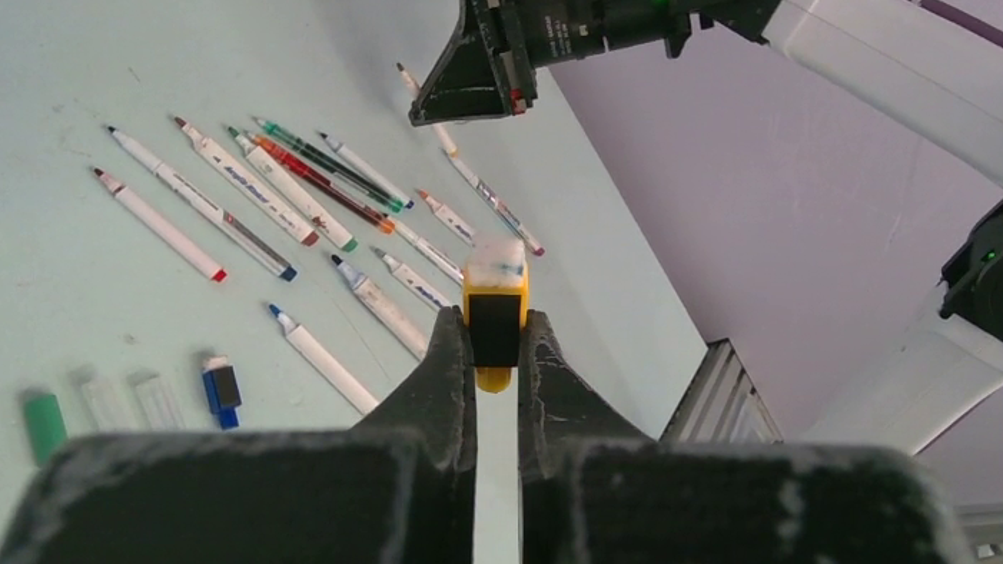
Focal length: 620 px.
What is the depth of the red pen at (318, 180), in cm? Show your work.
Physical size ≈ 11.6 cm
Edge pixels: (253, 138), (394, 229)
Size in the image = √((394 - 253)² + (229 - 138)²) = 168 px
Distance from the camera = focal length × physical size / size in the image = 620 × 11.6 / 168 = 42.8 cm
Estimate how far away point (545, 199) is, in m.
0.635
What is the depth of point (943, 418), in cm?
37.5
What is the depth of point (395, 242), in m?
0.469
